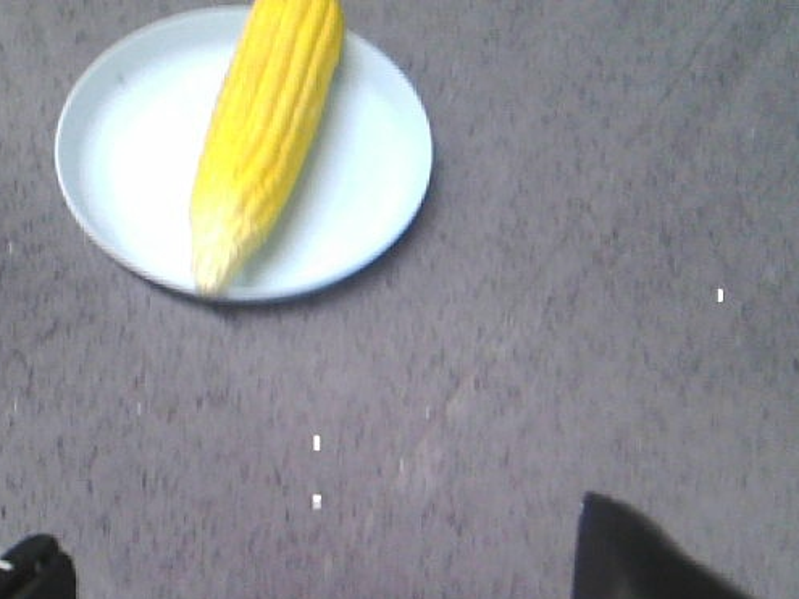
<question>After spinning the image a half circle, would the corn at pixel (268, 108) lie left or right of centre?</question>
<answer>right</answer>
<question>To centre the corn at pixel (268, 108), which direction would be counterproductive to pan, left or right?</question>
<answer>right</answer>
